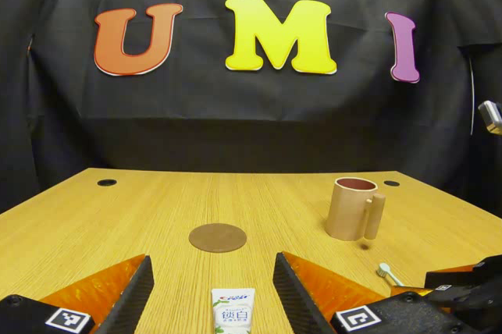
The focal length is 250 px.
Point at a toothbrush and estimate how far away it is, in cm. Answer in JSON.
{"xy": [386, 271], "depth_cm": 23.7}
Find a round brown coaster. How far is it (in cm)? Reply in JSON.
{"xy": [218, 238], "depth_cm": 37.2}
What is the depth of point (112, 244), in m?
0.330
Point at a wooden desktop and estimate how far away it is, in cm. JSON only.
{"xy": [111, 222], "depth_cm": 39.6}
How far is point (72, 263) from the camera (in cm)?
26.7
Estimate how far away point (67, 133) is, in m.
0.668
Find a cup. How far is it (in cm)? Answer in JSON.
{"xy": [352, 208], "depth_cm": 32.7}
